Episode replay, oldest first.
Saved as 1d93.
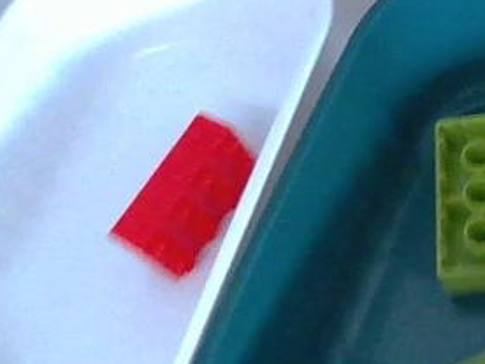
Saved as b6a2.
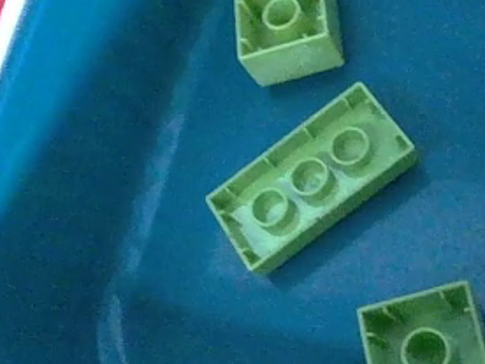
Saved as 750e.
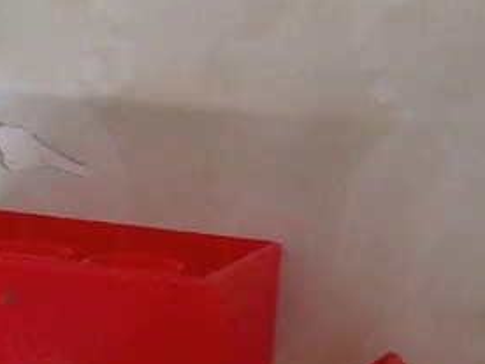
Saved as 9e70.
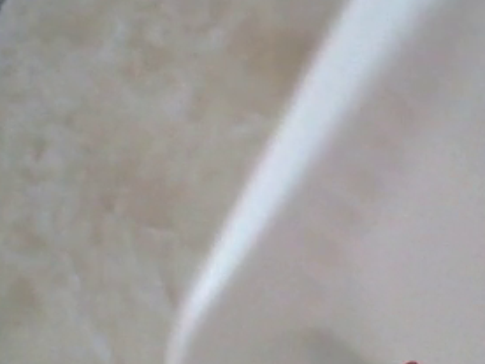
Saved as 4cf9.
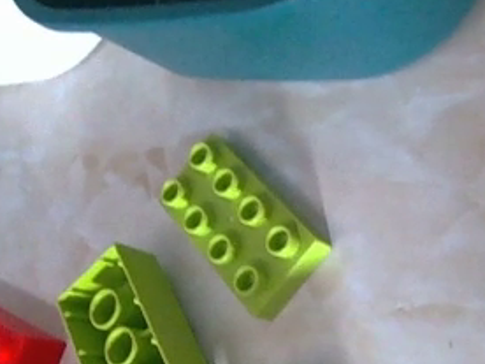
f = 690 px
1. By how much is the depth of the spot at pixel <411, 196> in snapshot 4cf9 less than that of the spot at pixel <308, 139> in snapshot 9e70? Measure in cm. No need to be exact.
3 cm
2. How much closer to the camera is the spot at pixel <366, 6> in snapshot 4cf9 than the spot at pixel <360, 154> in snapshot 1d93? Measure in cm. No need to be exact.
8 cm
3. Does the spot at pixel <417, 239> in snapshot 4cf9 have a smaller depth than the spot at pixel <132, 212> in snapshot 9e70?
yep
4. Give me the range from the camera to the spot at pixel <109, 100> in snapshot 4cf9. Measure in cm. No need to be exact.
30 cm
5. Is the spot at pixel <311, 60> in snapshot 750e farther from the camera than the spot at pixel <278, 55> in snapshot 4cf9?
nope
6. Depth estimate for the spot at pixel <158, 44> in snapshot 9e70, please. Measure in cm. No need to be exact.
38 cm
